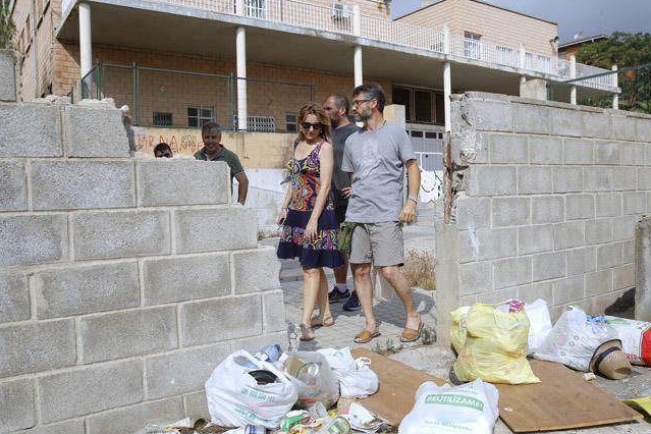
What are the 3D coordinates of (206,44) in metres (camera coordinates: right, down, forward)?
(-3.96, -5.74, 18.98)

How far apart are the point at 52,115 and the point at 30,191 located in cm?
40

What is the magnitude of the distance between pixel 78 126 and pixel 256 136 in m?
13.1

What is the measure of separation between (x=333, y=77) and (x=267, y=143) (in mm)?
8335

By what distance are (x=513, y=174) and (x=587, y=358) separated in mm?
1579

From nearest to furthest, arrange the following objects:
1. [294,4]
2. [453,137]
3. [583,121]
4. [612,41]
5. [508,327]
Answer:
1. [508,327]
2. [453,137]
3. [583,121]
4. [294,4]
5. [612,41]

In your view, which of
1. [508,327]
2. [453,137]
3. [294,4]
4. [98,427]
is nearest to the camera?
[98,427]

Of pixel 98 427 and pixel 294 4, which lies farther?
pixel 294 4

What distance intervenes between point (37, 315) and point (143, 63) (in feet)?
58.1

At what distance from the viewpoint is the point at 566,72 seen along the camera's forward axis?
26.6 m

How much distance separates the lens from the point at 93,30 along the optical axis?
56.2ft

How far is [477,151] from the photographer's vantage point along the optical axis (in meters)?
4.46

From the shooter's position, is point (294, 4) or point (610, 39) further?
point (610, 39)

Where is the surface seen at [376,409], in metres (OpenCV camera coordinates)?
(0.31, 1.16, 3.39)

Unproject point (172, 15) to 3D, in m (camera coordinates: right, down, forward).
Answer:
(-4.36, -5.75, 16.35)

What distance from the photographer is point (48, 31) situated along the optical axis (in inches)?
710

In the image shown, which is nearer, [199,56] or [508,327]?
[508,327]

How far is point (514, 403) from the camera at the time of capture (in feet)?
11.2

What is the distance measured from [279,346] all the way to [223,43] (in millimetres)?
17006

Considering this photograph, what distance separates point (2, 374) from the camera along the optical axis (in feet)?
9.03

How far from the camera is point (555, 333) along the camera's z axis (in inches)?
167

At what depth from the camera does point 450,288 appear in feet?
14.6

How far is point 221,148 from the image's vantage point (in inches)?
233
